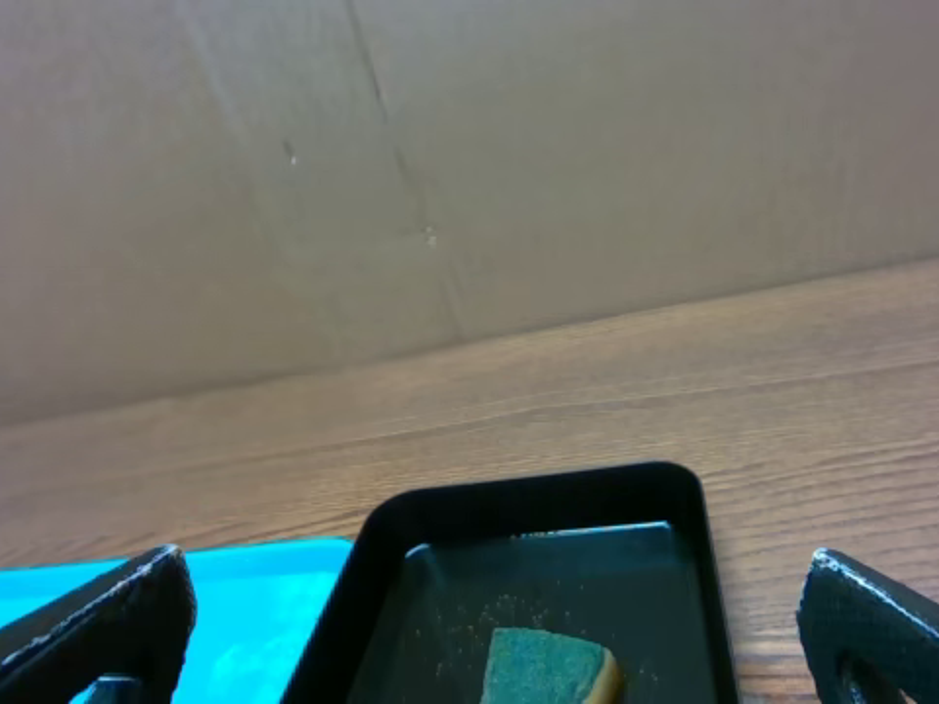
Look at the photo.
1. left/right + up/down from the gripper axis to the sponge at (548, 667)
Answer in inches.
0.9 in right, 6.1 in down.
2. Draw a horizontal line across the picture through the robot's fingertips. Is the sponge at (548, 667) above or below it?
Below.
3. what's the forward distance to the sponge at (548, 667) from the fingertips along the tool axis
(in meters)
Roughly 0.110 m.
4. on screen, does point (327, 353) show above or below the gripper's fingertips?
Above.
